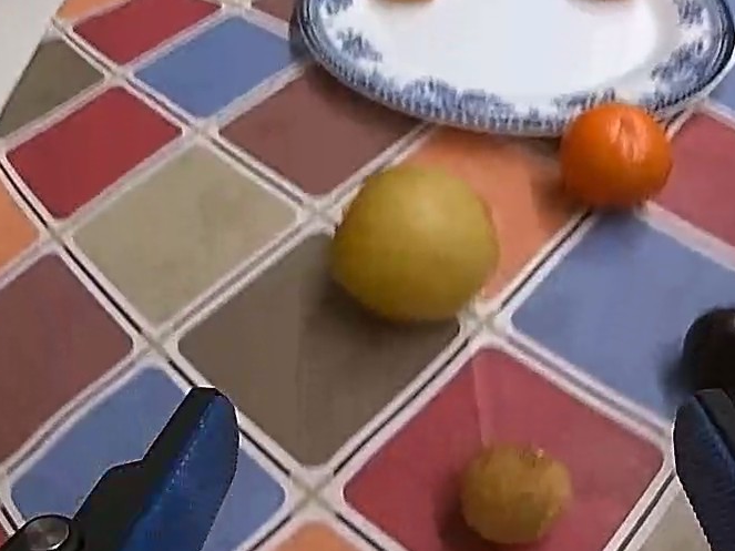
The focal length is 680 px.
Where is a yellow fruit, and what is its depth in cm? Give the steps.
Location: (417, 248)
Endpoints: (369, 310), (462, 181)
Apparent span = sqrt((462 - 369)**2 + (310 - 181)**2) = 159 px
Real span ~ 4.6 cm
Depth = focal length * real span / apparent span = 680 * 4.6 / 159 = 19.7 cm
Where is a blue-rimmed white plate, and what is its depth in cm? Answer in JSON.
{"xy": [509, 53], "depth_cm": 31.0}
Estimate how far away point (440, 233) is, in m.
0.189
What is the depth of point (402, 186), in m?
0.193
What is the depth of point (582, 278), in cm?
22.8
